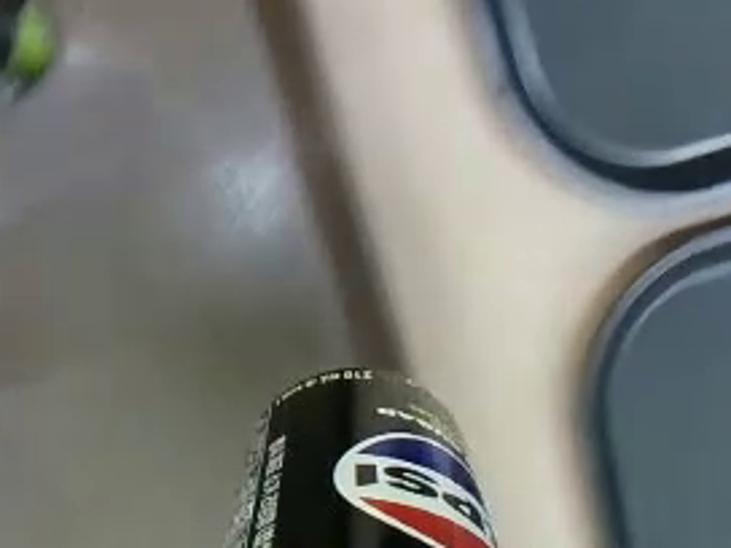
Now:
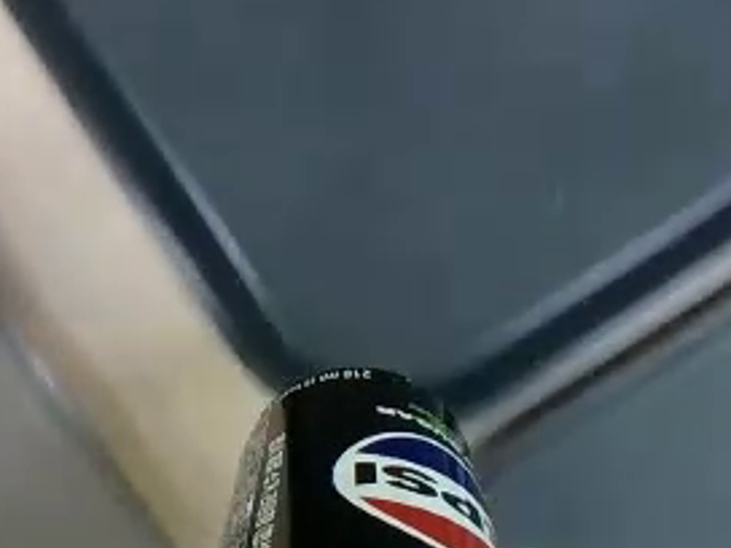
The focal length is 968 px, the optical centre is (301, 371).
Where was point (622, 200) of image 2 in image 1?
out of view
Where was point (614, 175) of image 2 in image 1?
out of view
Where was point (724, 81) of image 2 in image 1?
out of view
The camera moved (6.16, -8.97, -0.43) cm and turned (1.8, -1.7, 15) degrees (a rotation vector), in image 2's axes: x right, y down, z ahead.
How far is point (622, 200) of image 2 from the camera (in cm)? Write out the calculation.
In image 1: out of view, so can't triangulate
Estimated depth: about 28.8 cm
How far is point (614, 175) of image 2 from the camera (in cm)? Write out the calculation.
In image 1: out of view, so can't triangulate
Estimated depth: about 28.6 cm
